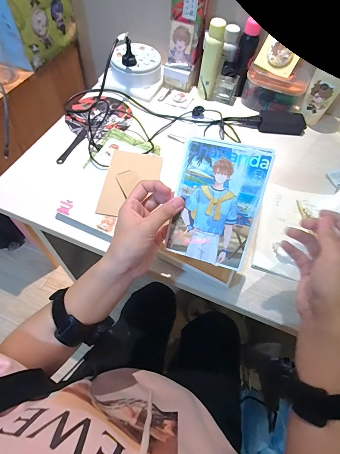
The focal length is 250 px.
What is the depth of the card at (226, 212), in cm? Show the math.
Edges: (239, 143), (207, 263)
Physical span ≈ 15.0 cm
Span in pixels = √((239 − 207)² + (263 − 143)²) = 124 px
Depth = focal length × physical span / span in pixels = 250 × 15.0 / 124 = 30.2 cm
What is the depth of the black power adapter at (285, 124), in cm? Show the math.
Edges: (260, 121), (306, 125)
Physical span ≈ 11.7 cm
Span in pixels = √((306 − 260)² + (125 − 121)²) = 46 px
Depth = focal length × physical span / span in pixels = 250 × 11.7 / 46 = 63.6 cm
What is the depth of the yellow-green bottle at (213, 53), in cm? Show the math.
Edges: (218, 17), (203, 98)
Physical span ≈ 20.3 cm
Span in pixels = √((218 − 203)² + (98 − 17)²) = 82 px
Depth = focal length × physical span / span in pixels = 250 × 20.3 / 82 = 61.9 cm
